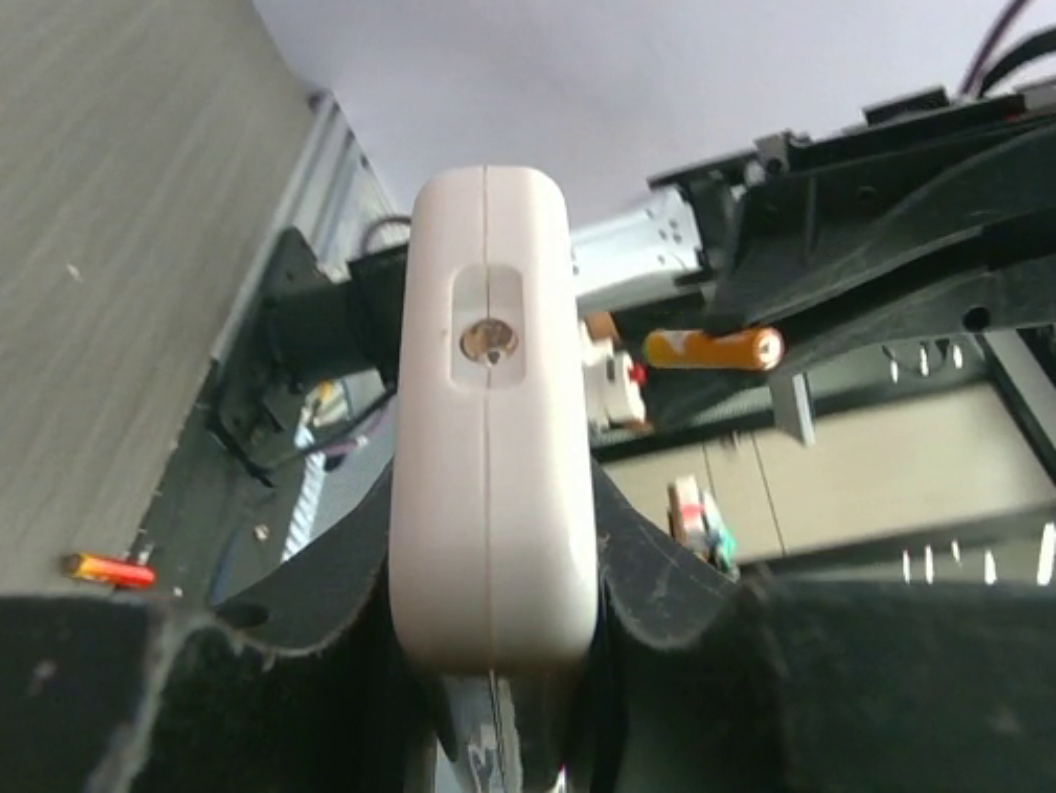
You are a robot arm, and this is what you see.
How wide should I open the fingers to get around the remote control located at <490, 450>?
1.8 cm
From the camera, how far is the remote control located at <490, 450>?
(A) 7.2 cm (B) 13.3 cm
(A)
